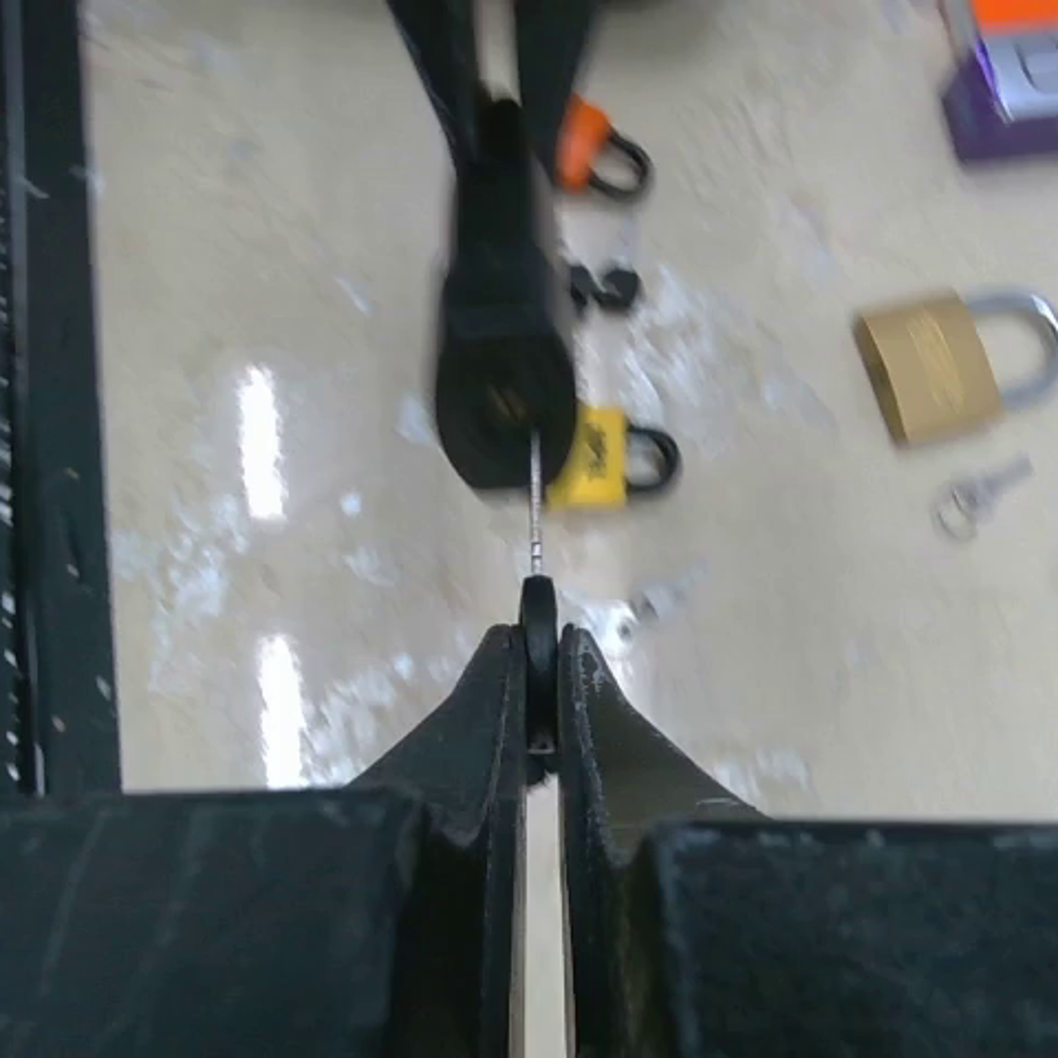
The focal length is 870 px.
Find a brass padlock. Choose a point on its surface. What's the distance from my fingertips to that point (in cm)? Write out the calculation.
Where the fingertips would meet: pixel (544, 646), depth ≈ 14.9 cm
Brass padlock: pixel (920, 347), depth ≈ 40.5 cm
Forward = object depth - fingertip depth = 40.5 - 14.9 = 25.6 cm
Right of the fingertips ≈ 17.4 cm
Down from the fingertips ≈ -11.0 cm
Total distance = √(forward² + right² + down²) = √(25.6² + 17.4² + (-11.0)²) = 32.8 cm
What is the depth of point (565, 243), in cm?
42.0
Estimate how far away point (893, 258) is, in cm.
43.0
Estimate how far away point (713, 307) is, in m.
0.420
